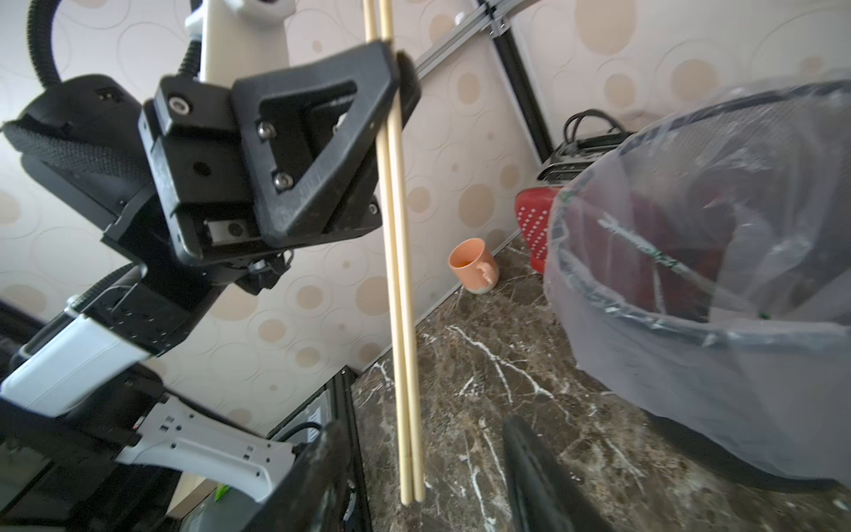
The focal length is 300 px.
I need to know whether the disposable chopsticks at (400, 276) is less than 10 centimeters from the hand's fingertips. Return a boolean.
True

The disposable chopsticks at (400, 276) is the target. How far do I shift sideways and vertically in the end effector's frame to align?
Left by 1.0 centimeters, up by 3.3 centimeters

